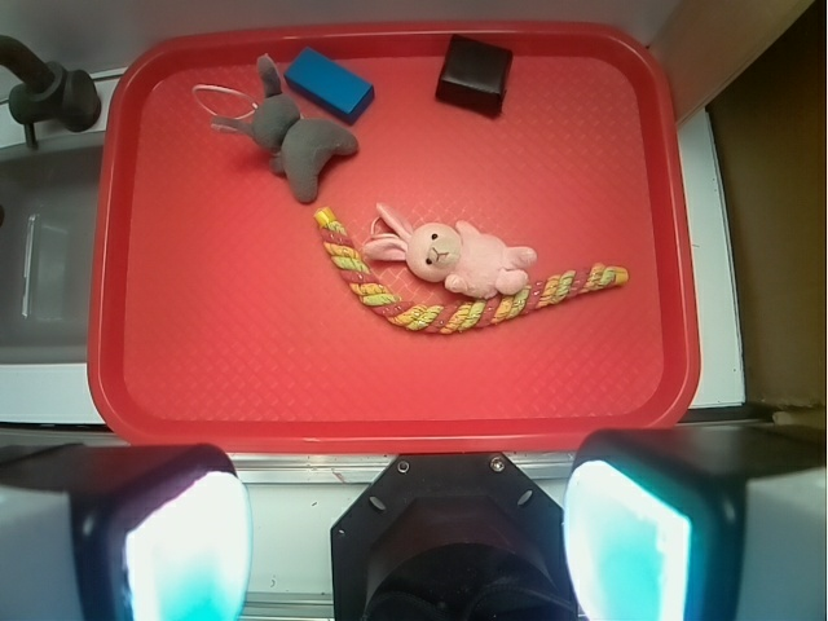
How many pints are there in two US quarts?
4 pints

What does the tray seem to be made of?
Hard plastic

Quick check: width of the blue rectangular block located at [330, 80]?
1.4 in

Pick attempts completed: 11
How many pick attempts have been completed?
11 pick attempts have been completed.

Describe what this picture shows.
A red tray holds a grey plush animal, a pink plush bunny, a twisted multicoloured rope-like item, a blue block and a black block, with a gripper at the bottom of the view and part of a grey sink to the left.

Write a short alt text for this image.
Two small plush toys, two blocks and a colourful twisted strand on a red tray, seen from above.

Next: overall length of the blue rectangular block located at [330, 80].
2.7 in

